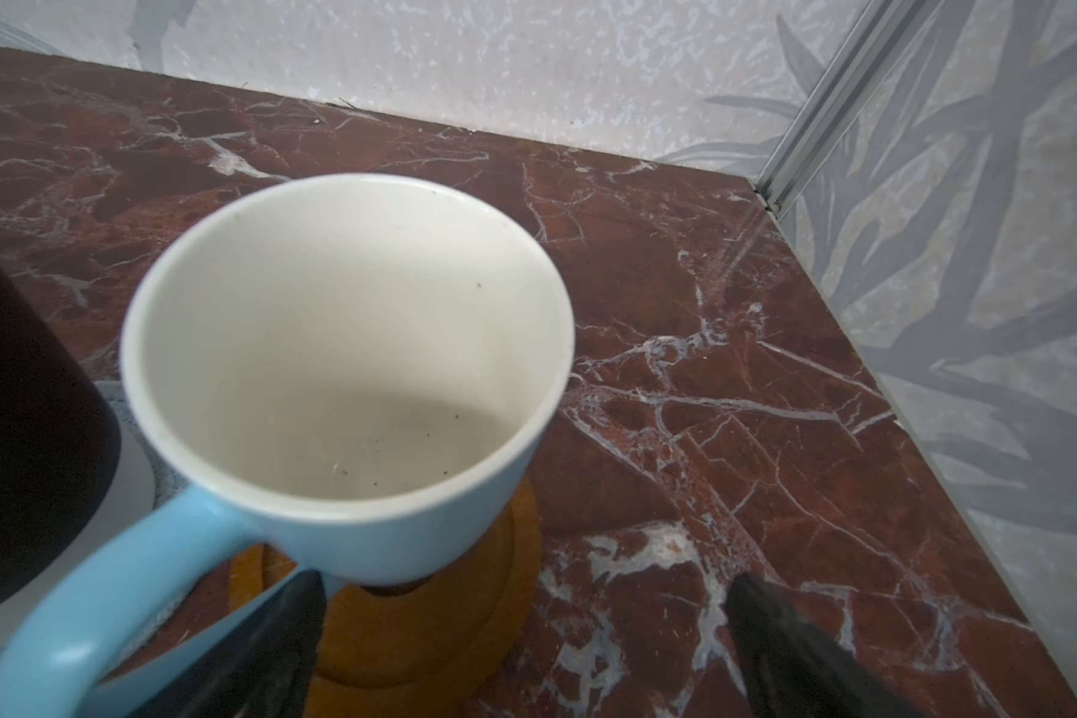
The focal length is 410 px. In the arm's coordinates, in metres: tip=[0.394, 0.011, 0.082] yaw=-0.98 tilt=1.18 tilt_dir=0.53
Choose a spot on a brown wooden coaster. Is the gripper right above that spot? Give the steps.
Brown wooden coaster: pixel (431, 620)
Spot straight below the gripper: (495, 638)
Gap right in the image ≈ -0.022 m
Gap up in the image ≈ 0.004 m
Image right, in the arm's axes = (cos(yaw), sin(yaw)) = (cos(-0.98), sin(-0.98)) = (0.557, -0.830)
Image up, in the arm's axes = (-sin(yaw), cos(yaw)) = (0.830, 0.557)
Move = gap right × image right + gap up × image up = -0.022 × (0.557, -0.830) + 0.004 × (0.830, 0.557) = (-0.009, 0.020) m
New position = tip + move = (0.394, 0.011) + (-0.009, 0.020) = (0.385, 0.031) m
Length of the move = √((-0.009)² + 0.020²) = 0.022 m
Lined up (within 0.02 m)? 0.022 ≥ 0.02, so no
